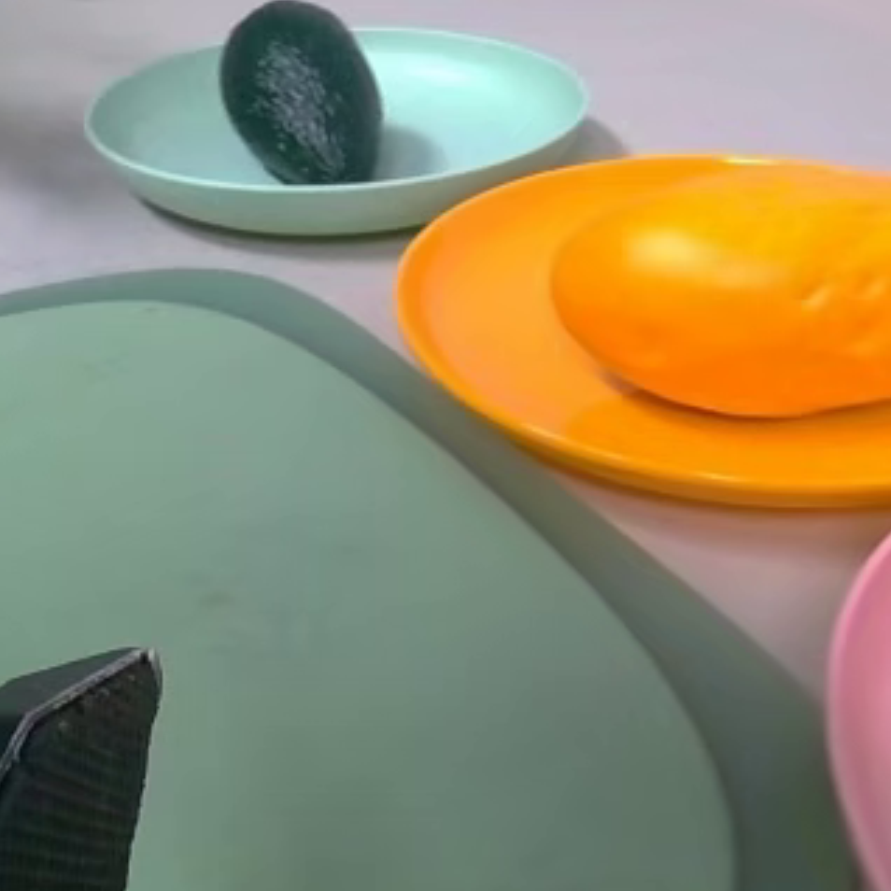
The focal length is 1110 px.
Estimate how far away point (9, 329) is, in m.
0.329
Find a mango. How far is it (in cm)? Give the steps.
Pixel: (785, 284)
Endpoints: (790, 163), (790, 416)
Size in pixels = 416 − 163 = 253 px
Real size ≈ 6.0 cm
Distance from the camera = focal length × real size / size in pixels = 1110 × 6.0 / 253 = 26.3 cm
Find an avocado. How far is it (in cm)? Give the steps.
Pixel: (295, 85)
Endpoints: (222, 92), (379, 92)
Size in pixels = 379 − 222 = 157 px
Real size ≈ 5.4 cm
Distance from the camera = focal length × real size / size in pixels = 1110 × 5.4 / 157 = 38.2 cm
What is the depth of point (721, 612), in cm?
23.1
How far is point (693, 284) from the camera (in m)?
0.250
